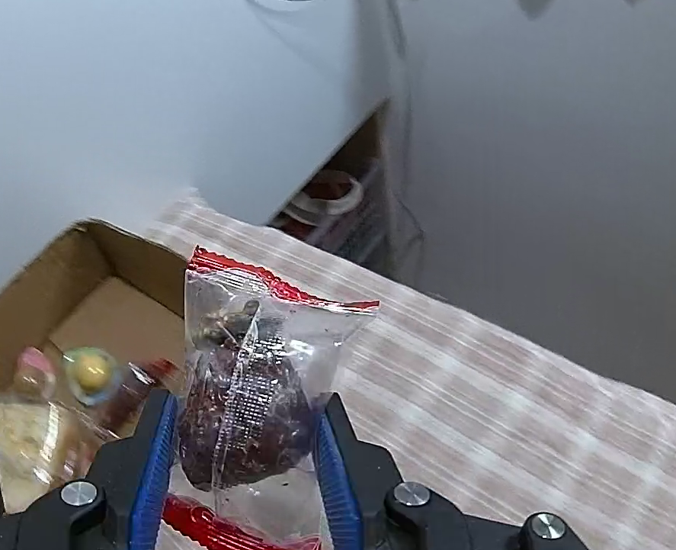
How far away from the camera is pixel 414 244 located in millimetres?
933

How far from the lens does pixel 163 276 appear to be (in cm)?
29.2

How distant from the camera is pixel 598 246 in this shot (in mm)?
652

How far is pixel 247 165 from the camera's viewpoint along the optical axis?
1.633 ft

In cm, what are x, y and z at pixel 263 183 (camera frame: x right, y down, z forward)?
(-8.4, -10.6, 53.2)

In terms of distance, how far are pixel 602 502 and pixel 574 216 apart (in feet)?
1.77

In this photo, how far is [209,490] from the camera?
100 mm

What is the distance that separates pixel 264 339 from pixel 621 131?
0.60 m

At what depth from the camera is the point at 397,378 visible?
266 millimetres

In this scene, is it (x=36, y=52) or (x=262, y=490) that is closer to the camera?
(x=262, y=490)

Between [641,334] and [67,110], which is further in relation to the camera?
[641,334]

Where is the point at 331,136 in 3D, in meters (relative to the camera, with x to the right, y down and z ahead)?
(-0.005, -0.186, 0.618)

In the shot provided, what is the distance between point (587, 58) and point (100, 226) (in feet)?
1.86

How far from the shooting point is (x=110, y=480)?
7.1cm

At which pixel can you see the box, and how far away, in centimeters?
[98,277], 33.6 centimeters

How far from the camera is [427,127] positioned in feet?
2.34

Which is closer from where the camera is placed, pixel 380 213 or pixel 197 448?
pixel 197 448

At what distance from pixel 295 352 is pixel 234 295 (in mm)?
24
